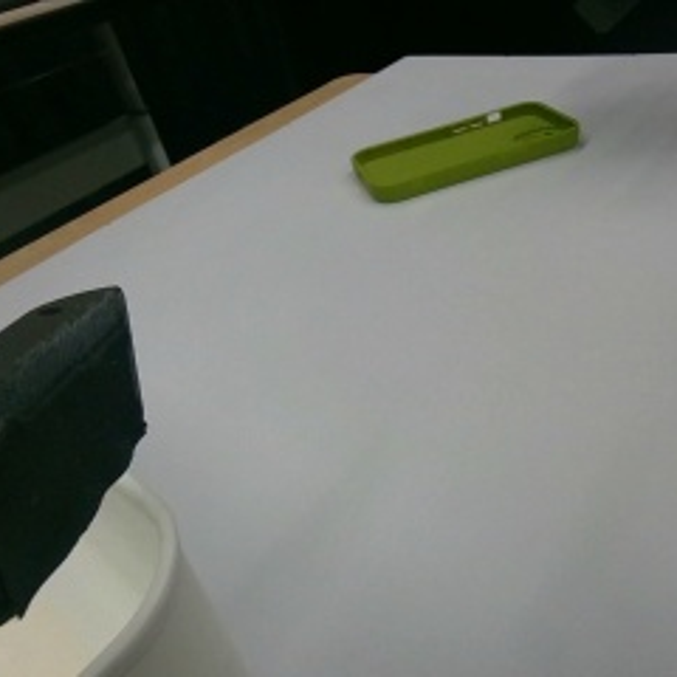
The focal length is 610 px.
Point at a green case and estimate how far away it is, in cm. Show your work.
Position in the image: (413, 165)
Edges: (363, 179), (574, 118)
Size in the image = sqrt((574 - 363)^2 + (179 - 118)^2) = 220 px
Actual size: about 15.7 cm
Distance = focal length * actual size / size in the image = 610 * 15.7 / 220 = 43.5 cm
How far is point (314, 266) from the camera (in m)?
0.36
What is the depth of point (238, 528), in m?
0.22
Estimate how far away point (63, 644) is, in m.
0.19
